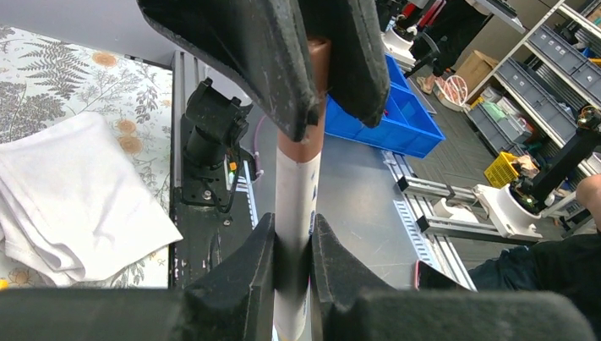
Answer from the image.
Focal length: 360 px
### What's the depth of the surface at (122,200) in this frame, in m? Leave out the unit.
0.466

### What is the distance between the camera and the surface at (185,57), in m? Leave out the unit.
0.791

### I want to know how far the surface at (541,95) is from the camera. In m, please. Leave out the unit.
3.511

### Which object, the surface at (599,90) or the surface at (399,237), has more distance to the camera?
surface at (599,90)

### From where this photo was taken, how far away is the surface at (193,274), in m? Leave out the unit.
0.471

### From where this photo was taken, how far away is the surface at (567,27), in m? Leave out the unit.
3.536

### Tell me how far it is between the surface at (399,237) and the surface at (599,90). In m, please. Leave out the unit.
3.474

